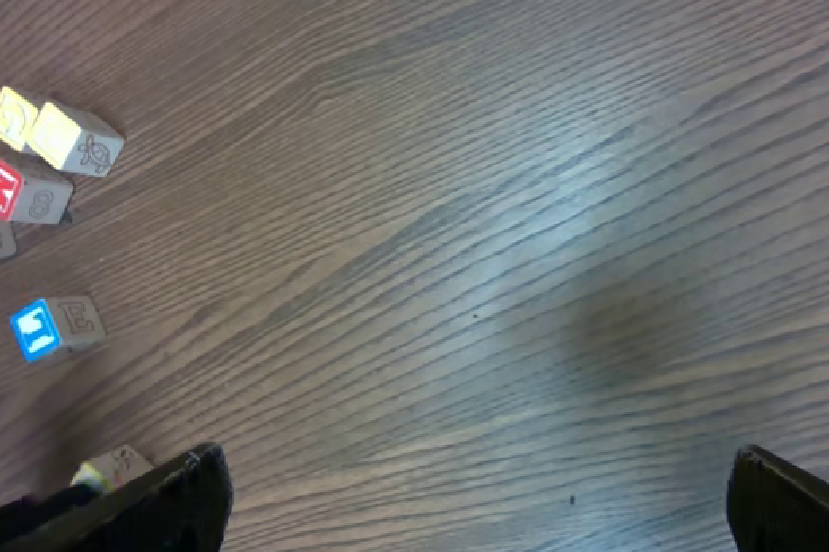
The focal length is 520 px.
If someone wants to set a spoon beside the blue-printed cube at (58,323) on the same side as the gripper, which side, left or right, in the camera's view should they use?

right

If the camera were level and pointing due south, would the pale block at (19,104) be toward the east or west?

east

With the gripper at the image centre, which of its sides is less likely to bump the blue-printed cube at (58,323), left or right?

right

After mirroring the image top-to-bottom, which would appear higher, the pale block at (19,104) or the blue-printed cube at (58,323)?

the blue-printed cube

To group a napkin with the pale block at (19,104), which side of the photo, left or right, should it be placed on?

left

